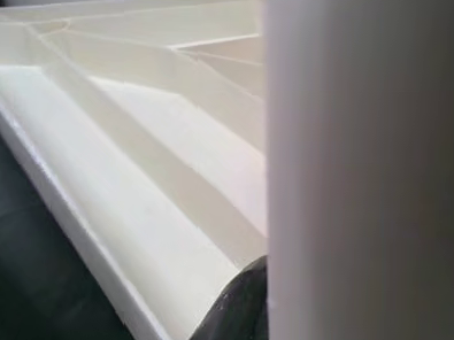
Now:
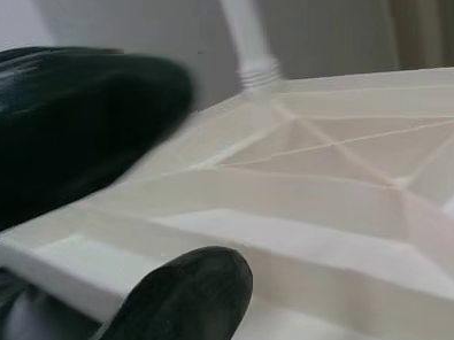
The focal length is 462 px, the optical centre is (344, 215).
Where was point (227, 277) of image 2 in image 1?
on the gripper
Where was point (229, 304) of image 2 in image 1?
on the gripper
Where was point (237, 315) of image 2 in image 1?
on the gripper
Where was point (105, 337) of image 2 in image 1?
on the gripper
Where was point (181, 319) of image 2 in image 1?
on the gripper
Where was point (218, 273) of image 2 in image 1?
on the gripper
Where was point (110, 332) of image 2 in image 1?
on the gripper
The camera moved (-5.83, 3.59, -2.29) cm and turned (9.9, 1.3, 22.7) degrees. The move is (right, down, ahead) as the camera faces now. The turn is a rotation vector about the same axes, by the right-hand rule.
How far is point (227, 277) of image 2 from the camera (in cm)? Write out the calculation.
Same point in image 1: it moves with the camera, so can't triangulate
Estimated depth ≈ 9.3 cm
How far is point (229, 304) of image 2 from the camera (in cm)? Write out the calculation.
Same point in image 1: it moves with the camera, so can't triangulate
Estimated depth ≈ 9.3 cm
